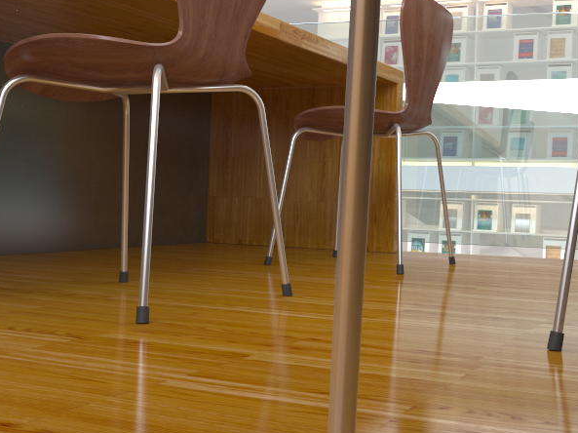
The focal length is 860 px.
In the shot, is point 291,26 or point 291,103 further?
point 291,103

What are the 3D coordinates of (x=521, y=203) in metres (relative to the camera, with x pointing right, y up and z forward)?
(0.76, 0.04, 2.78)

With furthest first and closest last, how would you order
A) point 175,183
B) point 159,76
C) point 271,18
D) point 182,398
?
1. point 175,183
2. point 271,18
3. point 159,76
4. point 182,398

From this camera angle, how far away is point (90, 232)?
8.59 feet

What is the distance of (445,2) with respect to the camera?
884cm

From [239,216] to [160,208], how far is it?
0.31 metres

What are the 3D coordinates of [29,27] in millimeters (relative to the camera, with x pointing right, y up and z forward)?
(-614, 449, 2076)

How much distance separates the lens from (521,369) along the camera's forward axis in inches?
36.1

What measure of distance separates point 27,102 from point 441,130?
132 cm

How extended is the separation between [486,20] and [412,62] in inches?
32.2

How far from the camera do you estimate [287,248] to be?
9.70 ft

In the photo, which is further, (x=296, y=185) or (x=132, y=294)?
(x=296, y=185)

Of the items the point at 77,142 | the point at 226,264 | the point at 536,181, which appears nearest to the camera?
the point at 226,264

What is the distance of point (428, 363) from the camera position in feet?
3.09

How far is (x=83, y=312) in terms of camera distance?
1.28m

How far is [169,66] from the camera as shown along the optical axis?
4.34ft

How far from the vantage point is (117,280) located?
68.9 inches

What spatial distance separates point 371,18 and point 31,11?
5.55ft

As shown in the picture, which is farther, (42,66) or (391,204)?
(391,204)

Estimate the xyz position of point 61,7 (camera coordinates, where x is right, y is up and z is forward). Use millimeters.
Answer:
(-474, 438, 1824)

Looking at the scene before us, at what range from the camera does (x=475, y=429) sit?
0.67 meters

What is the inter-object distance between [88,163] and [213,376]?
6.05 ft

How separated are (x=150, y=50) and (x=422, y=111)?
3.69 feet
